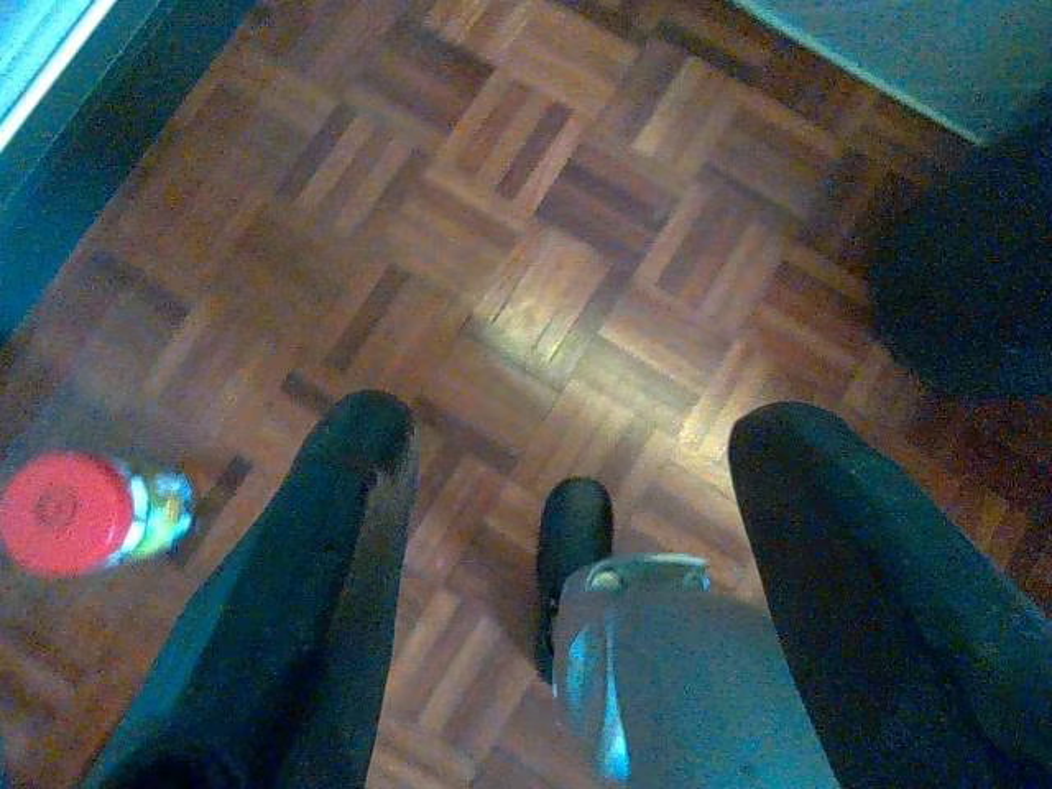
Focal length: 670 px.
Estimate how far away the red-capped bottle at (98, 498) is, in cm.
56.0
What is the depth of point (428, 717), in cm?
63.2
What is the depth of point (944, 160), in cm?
70.6
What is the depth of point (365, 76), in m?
0.716
